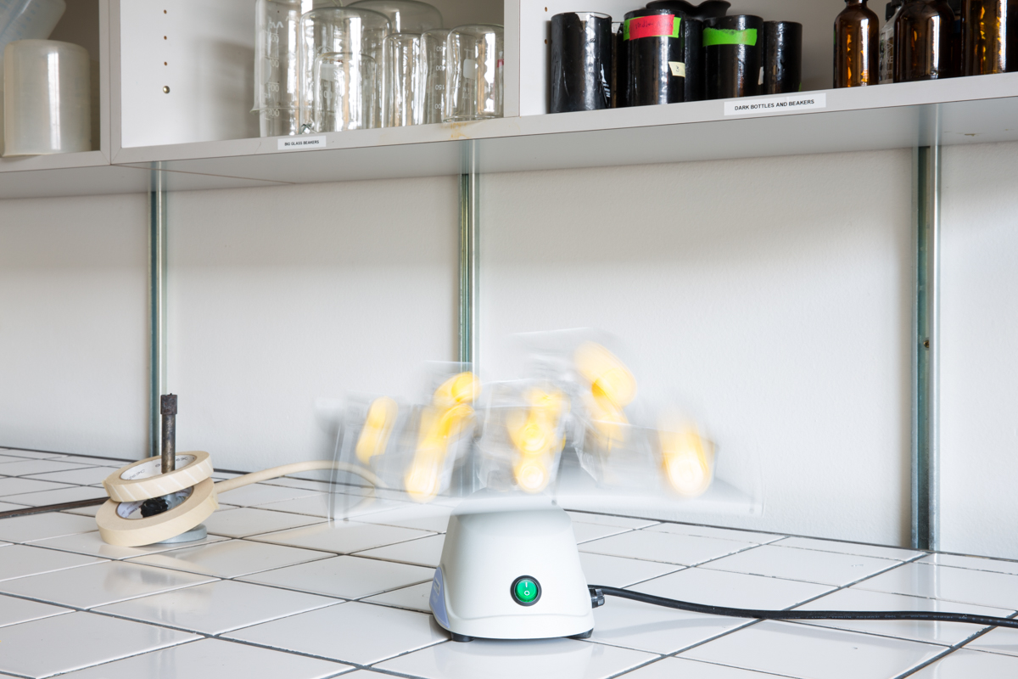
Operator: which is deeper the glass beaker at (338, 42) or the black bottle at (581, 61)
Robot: the glass beaker
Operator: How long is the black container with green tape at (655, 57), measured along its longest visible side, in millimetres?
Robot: 97 millimetres
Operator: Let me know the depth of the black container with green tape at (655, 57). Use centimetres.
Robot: 154.7 centimetres
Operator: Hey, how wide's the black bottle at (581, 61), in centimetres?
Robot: 6.2 centimetres
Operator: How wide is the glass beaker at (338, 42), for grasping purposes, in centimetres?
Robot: 9.7 centimetres
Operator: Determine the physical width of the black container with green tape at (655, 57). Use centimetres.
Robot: 6.0 centimetres
